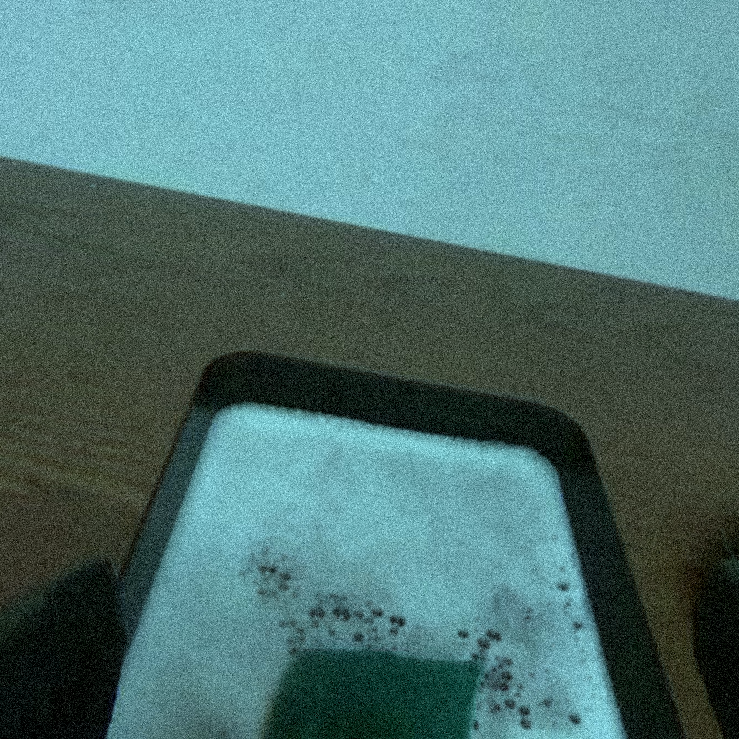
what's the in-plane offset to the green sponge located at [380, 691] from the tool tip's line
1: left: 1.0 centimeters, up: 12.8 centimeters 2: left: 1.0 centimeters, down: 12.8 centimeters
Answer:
2
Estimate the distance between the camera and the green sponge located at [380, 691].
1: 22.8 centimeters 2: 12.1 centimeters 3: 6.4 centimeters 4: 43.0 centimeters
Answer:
1
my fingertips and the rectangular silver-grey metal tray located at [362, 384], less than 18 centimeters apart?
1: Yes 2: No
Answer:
2
